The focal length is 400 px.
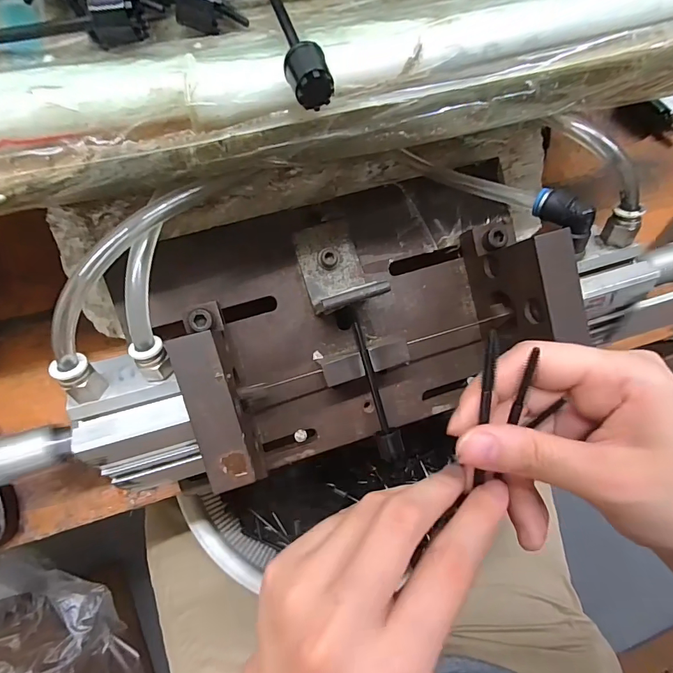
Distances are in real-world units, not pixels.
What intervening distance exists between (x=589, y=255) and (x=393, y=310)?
0.109 meters

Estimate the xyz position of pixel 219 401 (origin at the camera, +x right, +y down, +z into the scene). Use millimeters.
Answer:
(-51, 29, 174)

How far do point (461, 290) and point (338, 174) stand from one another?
10.8cm

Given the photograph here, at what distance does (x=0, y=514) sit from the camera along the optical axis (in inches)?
9.25

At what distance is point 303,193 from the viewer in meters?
0.265

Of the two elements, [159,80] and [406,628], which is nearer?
[406,628]

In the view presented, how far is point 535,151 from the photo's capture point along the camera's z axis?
0.292m

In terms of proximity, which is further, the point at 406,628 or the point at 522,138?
the point at 522,138

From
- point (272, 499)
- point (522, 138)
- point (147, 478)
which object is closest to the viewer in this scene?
point (147, 478)

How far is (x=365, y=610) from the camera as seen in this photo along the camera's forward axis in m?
0.118

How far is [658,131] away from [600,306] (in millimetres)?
254

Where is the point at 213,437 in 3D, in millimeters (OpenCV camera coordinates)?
(-54, 45, 173)

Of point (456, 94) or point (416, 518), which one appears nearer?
point (416, 518)

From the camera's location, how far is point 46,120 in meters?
0.152

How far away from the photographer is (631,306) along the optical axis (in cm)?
22.3

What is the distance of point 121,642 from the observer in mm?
556

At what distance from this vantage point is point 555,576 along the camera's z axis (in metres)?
0.384

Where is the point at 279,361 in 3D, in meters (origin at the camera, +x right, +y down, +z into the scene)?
(-0.034, 0.017, 0.244)

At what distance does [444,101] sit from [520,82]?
36 millimetres

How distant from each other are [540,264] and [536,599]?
0.347 meters

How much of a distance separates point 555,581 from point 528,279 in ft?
1.138

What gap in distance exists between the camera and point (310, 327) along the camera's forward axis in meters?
0.249

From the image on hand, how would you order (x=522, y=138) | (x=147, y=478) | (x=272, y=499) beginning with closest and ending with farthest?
(x=147, y=478), (x=522, y=138), (x=272, y=499)
